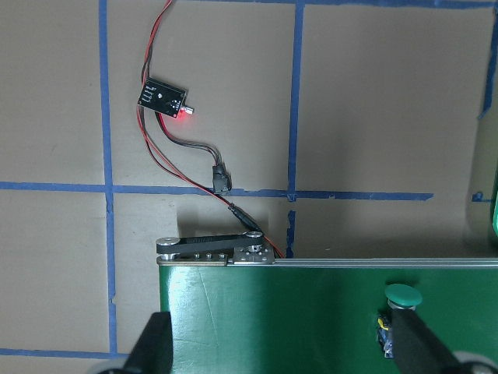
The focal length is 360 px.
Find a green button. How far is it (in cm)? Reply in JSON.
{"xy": [403, 295], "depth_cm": 41.7}
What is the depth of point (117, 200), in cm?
47.9
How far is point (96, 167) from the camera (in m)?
0.47
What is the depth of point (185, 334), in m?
0.43
